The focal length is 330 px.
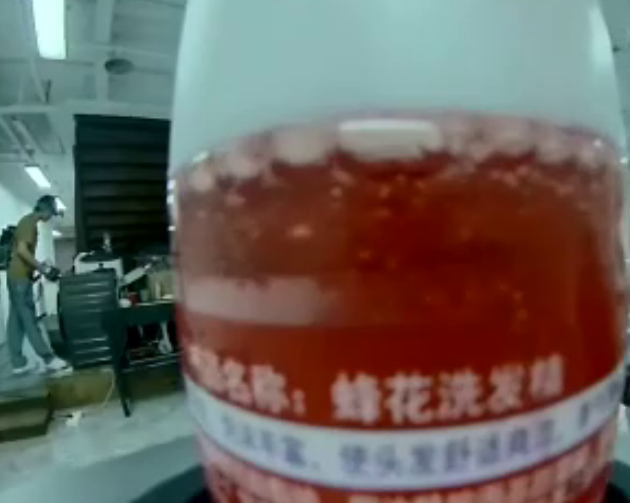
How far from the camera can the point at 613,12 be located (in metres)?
1.462

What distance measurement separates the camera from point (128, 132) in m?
3.518

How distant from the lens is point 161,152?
3880mm

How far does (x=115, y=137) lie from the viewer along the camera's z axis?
136.71 inches

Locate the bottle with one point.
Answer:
[400, 326]

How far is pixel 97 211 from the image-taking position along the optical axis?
3.939m

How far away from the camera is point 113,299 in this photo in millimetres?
2917
